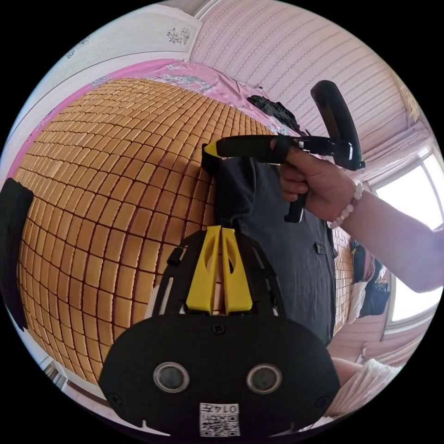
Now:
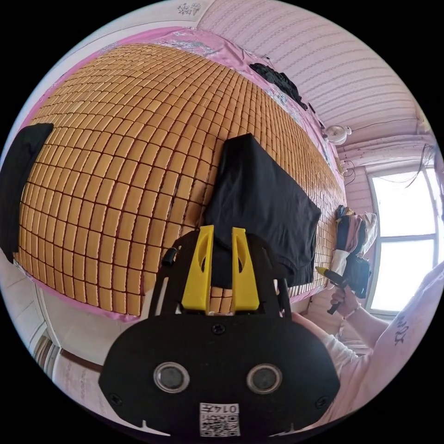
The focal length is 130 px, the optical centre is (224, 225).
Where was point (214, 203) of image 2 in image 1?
hidden
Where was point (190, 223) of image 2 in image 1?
hidden
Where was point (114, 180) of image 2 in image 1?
[113, 293]
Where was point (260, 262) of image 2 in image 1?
on the gripper
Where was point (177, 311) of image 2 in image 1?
on the gripper
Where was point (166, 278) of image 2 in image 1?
on the gripper
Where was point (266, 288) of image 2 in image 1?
on the gripper
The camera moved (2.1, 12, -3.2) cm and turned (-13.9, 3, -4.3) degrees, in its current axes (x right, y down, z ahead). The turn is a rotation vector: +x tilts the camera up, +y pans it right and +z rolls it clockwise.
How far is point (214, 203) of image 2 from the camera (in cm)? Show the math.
Same point in image 1: hidden, so can't triangulate
Depth ≈ 23.8 cm
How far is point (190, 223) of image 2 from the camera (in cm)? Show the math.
Same point in image 1: hidden, so can't triangulate
Depth ≈ 21.8 cm
